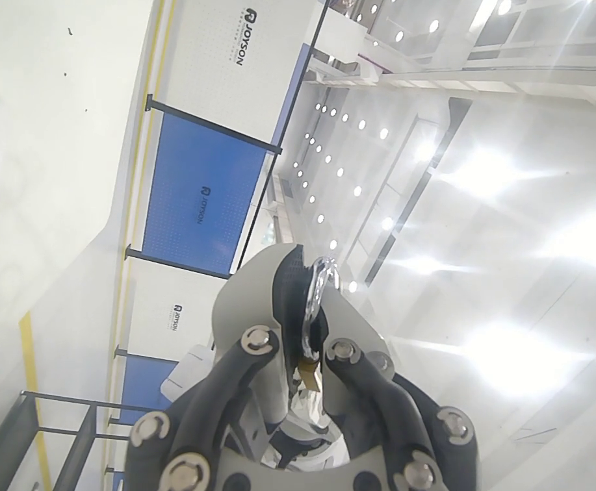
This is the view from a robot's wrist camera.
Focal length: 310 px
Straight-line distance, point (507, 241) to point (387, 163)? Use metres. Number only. 2.96
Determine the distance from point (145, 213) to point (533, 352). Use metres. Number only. 3.89
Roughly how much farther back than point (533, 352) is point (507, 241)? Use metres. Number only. 0.60
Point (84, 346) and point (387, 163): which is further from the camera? point (387, 163)
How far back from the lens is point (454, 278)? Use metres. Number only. 3.65
